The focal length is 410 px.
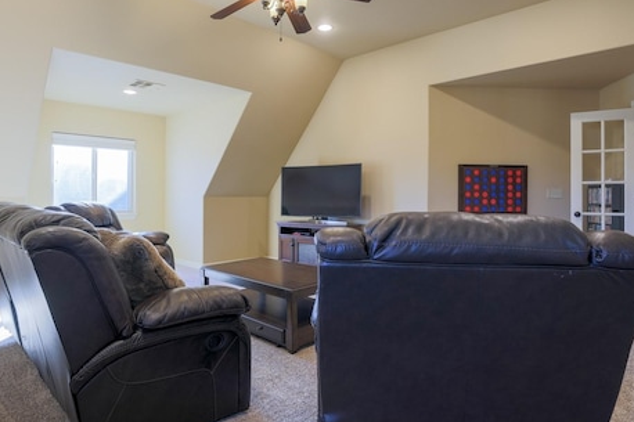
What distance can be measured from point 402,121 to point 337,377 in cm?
405

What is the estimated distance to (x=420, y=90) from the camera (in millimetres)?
4660

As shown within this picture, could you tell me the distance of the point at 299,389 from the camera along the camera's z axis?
2.25 m

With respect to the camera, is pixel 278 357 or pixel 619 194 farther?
pixel 619 194

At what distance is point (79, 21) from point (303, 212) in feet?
10.8

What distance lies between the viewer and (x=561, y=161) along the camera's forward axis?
187 inches

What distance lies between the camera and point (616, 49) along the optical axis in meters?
3.46

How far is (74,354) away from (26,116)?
10.1 feet

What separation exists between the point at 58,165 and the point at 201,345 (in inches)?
189

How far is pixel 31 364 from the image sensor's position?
2.52 metres

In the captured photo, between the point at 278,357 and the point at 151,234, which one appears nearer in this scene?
the point at 278,357

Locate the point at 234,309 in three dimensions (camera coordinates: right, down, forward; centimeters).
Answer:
(-38, 45, 189)

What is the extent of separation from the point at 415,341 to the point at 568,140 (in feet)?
15.0

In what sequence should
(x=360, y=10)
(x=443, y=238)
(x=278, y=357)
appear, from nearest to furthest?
(x=443, y=238) → (x=278, y=357) → (x=360, y=10)

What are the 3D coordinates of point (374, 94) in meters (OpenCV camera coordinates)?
(0.73, -1.47, 5.10)

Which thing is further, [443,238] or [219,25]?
[219,25]

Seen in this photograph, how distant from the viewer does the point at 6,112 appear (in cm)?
356

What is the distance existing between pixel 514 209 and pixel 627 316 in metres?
3.84

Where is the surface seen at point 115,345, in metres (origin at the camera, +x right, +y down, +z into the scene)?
(-0.81, 0.54, 1.62)

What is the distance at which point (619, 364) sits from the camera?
48.1 inches

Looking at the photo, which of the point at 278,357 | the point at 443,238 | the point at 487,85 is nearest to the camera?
the point at 443,238

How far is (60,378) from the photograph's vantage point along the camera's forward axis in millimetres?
1756

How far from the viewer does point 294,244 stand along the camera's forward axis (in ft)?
17.9
